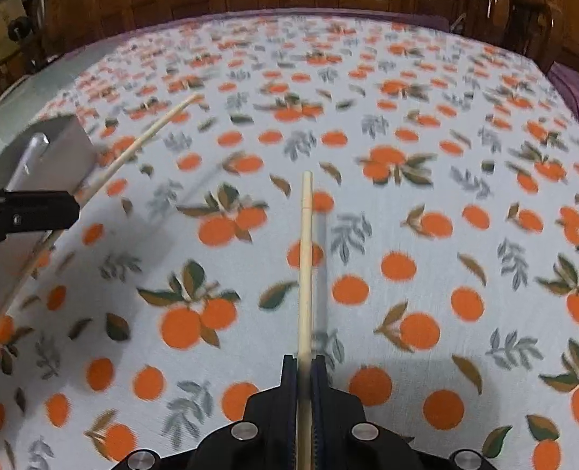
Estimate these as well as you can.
how far between the white cloth seen at (466,223) and point (114,462)
In centimeters, please. No need to be exact. Spell it out. twenty-six centimetres
How far is it from point (514,92) over to point (573,402) (centimeters)? No need to be exact. Spell it out. thirty-eight centimetres
Depth estimate for the white cloth seen at (466,223), please. In centimeters, please. No need to be exact. Spell it out. twenty centimetres
Can you tell me which is farther away, point (462,211) or point (514,92)? point (514,92)
Which is nearer to the camera, would you say: point (173,387) or point (453,444)? point (453,444)
